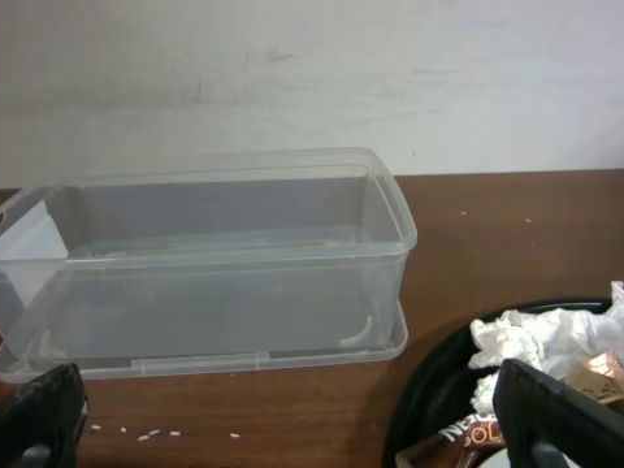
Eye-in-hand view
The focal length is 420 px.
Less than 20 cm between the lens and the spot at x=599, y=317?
nope
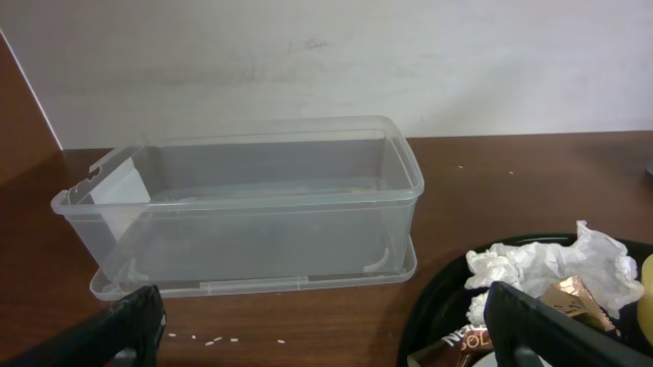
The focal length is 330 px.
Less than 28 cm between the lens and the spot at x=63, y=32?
nope
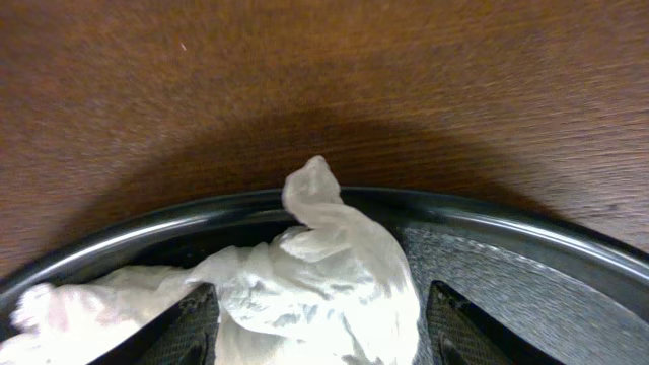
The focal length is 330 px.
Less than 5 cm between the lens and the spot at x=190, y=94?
nope
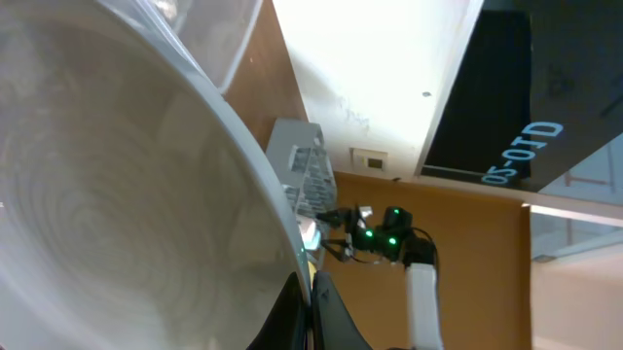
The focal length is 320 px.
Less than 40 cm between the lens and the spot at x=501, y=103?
nope
